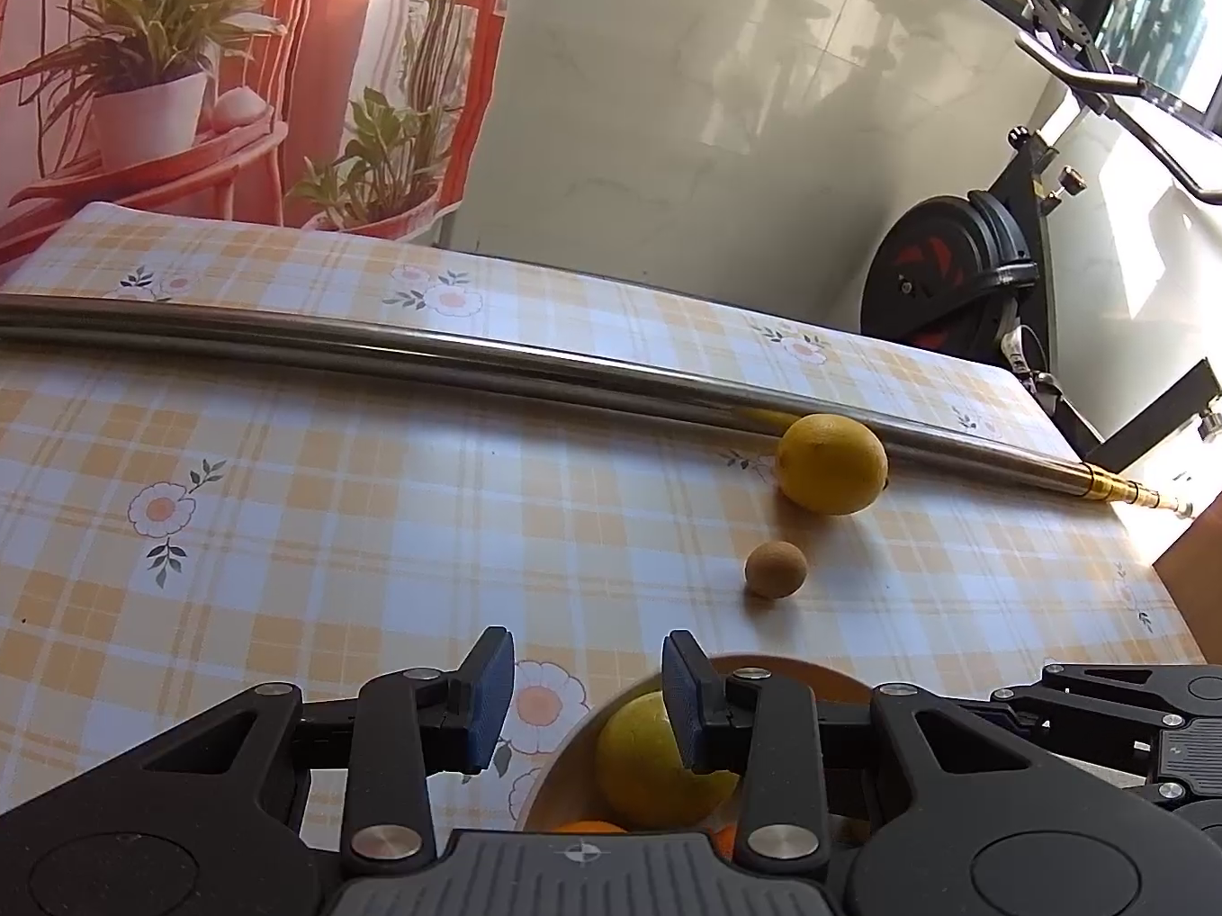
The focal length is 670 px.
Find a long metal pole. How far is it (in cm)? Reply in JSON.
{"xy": [334, 345], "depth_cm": 32.0}
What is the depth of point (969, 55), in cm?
114.1
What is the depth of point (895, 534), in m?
0.37
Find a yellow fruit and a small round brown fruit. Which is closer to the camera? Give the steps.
Yellow fruit: pixel (829, 459), depth ≈ 32.8 cm
Small round brown fruit: pixel (778, 565), depth ≈ 29.6 cm
Compare the depths: 29.6 < 32.8
Closer to the camera: small round brown fruit
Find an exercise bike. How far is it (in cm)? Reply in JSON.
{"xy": [958, 281], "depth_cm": 113.1}
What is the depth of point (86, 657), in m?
0.19
